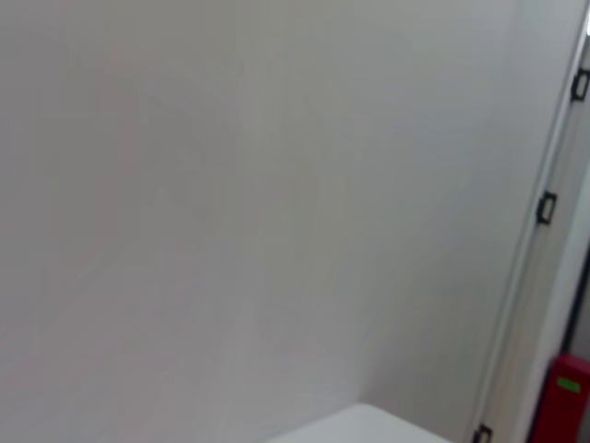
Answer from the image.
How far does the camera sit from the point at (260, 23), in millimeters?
417mm
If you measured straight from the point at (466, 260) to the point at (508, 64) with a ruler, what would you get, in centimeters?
35.3cm
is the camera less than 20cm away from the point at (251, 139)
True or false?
False
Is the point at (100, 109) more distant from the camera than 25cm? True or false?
True
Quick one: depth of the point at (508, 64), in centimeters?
95.8cm
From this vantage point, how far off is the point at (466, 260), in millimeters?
1050mm
